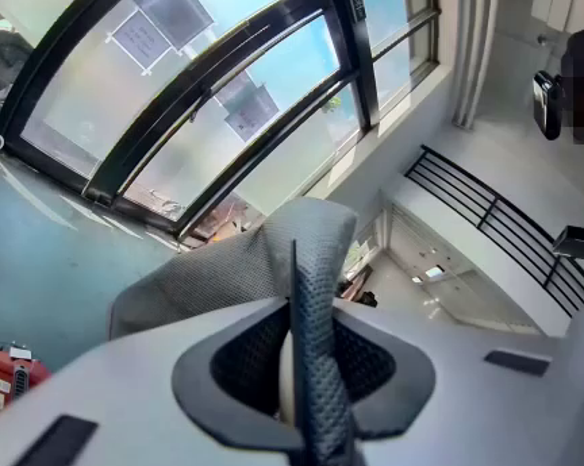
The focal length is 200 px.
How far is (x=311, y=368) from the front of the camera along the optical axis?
0.257 feet

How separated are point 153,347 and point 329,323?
69 mm

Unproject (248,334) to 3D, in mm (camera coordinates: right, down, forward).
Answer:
(-17, 40, 76)

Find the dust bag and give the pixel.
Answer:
(193, 285)

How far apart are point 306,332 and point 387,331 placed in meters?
0.04

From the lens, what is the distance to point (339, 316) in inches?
3.39

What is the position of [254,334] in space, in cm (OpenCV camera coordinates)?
(-1.5, 4.1, 8.0)

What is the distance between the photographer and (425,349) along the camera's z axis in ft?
0.19

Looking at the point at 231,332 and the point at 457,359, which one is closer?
the point at 457,359

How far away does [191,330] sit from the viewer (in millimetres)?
71

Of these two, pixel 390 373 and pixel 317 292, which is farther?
pixel 317 292

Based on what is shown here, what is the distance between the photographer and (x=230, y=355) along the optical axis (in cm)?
6.9

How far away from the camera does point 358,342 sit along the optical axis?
0.07 m

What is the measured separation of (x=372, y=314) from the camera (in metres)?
0.09

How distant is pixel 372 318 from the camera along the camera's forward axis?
0.265 ft

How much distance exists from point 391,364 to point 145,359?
77 mm

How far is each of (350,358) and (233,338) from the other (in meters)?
0.05
